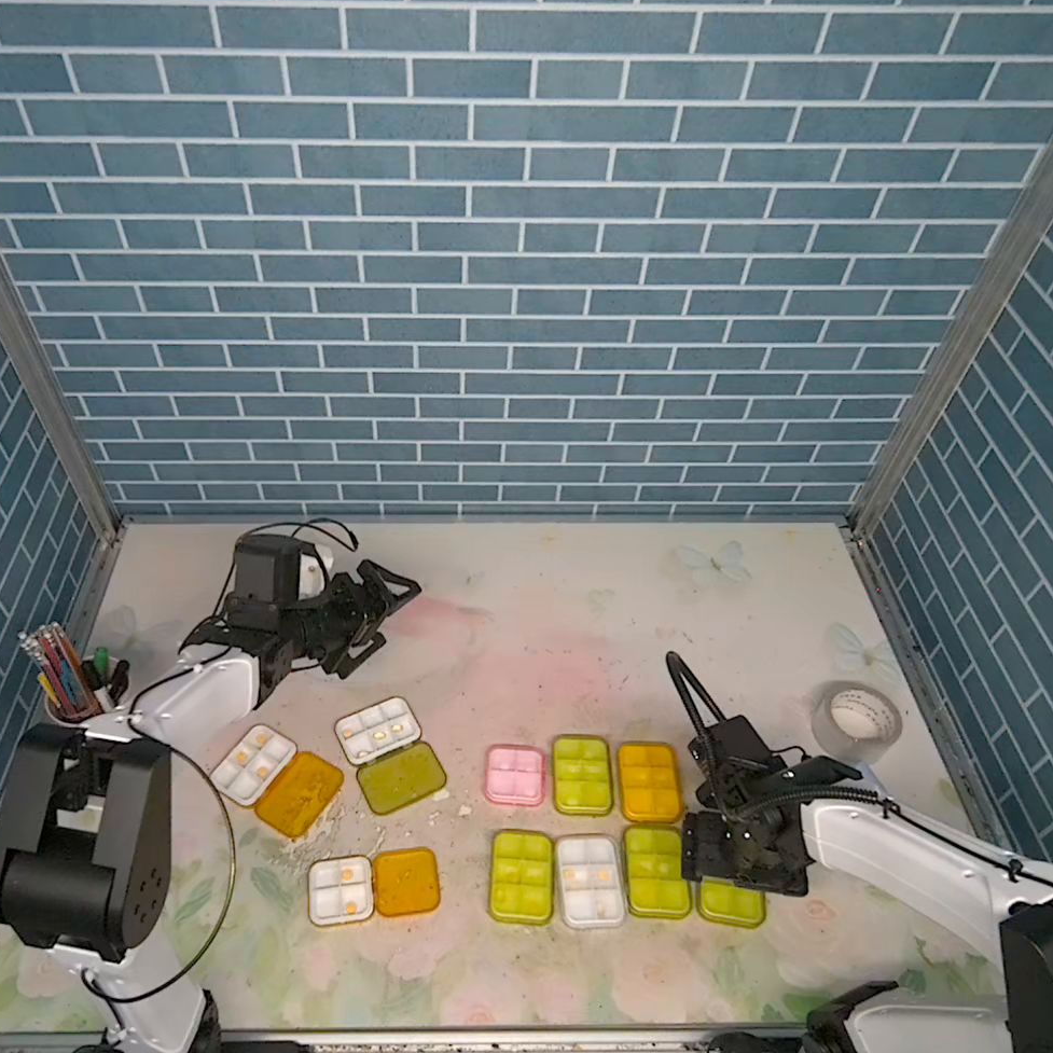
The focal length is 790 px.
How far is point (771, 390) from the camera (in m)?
1.099
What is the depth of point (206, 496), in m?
1.249
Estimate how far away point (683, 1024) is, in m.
0.797
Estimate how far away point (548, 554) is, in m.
1.203
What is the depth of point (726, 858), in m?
0.795
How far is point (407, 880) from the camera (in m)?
0.883
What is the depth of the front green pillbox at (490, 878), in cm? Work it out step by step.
True size ≈ 9.1 cm
Edges: (490, 835), (490, 920)
Apparent size = 920 − 835 = 85 px
Depth = focal length × true size / apparent size = 790 × 9.1 / 85 = 84.6 cm
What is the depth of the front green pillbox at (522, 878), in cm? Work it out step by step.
True size ≈ 10.4 cm
Edges: (522, 829), (522, 927)
Apparent size = 927 − 829 = 98 px
Depth = focal length × true size / apparent size = 790 × 10.4 / 98 = 83.8 cm
